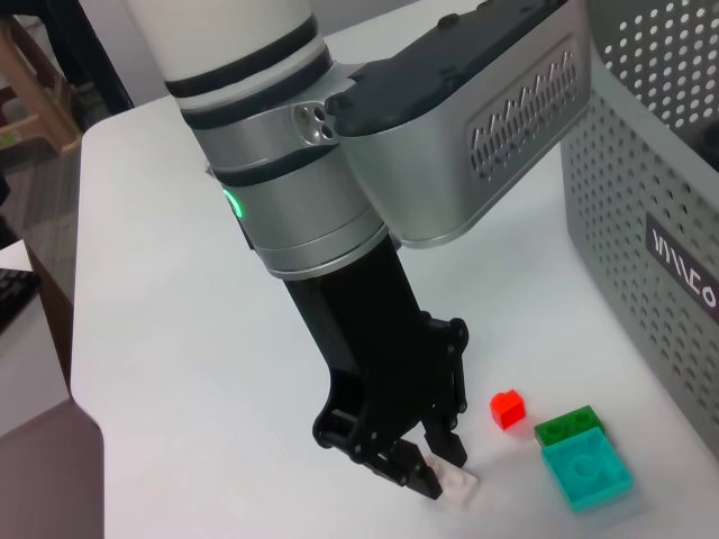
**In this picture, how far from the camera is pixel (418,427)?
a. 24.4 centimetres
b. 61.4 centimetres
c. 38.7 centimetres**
c

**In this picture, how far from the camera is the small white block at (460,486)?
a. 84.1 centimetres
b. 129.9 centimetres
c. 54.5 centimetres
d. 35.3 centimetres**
d

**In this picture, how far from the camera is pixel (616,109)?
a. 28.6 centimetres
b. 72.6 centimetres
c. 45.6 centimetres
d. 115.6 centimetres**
a

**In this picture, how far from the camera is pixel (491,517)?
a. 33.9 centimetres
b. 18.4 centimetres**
a

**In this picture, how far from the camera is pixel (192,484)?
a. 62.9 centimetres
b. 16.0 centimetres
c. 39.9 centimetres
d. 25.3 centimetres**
c

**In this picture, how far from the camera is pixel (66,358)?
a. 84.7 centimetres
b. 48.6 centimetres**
a

